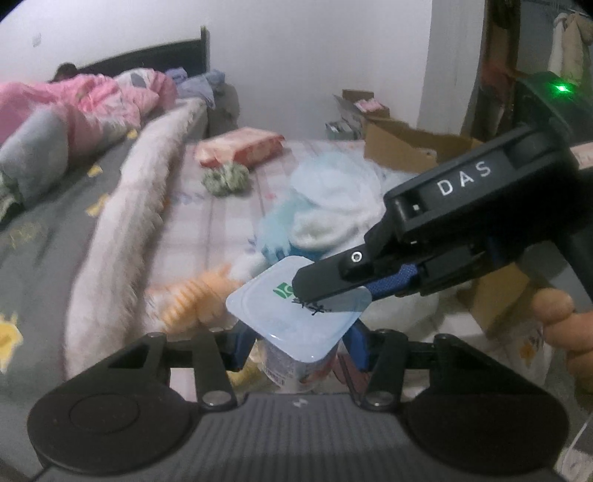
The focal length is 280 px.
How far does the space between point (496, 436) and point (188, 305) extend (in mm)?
225

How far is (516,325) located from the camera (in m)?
0.24

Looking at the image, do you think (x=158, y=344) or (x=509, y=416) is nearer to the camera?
(x=509, y=416)

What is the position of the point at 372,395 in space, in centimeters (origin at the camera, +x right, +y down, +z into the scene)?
(1.8, 3.5, 6.0)

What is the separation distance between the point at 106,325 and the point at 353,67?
2.18 m

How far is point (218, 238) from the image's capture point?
13.84 inches

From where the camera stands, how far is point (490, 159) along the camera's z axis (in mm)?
73

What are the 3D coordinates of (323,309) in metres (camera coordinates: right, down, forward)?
(0.011, 0.028, 0.134)

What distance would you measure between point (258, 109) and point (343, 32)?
87.8 centimetres

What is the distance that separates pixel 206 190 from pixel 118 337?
0.32 m

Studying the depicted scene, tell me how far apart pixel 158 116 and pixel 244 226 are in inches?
31.85

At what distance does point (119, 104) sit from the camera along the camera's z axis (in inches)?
28.37

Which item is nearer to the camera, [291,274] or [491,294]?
[291,274]

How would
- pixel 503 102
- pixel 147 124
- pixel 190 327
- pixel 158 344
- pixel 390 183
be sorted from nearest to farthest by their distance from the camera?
pixel 158 344
pixel 190 327
pixel 390 183
pixel 147 124
pixel 503 102

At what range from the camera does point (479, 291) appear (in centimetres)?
25.1

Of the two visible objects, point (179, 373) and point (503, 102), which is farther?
point (503, 102)

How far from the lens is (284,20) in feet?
4.57

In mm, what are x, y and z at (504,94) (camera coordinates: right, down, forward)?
(1841, -1438, 1671)

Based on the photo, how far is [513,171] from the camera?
6.7cm

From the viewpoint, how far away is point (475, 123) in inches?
59.98

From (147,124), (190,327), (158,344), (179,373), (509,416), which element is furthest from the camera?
(147,124)

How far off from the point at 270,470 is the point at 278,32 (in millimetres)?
2106

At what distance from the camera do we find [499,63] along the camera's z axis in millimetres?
1606
